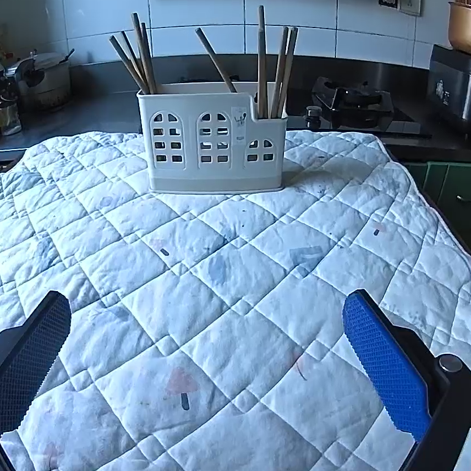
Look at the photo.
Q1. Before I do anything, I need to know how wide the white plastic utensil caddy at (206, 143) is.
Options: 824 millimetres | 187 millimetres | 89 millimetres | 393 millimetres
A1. 187 millimetres

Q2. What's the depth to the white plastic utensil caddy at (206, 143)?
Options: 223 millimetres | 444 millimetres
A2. 444 millimetres

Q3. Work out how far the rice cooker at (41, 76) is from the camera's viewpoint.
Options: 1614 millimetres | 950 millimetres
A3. 950 millimetres

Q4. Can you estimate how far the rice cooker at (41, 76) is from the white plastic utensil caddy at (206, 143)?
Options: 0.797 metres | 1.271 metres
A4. 0.797 metres

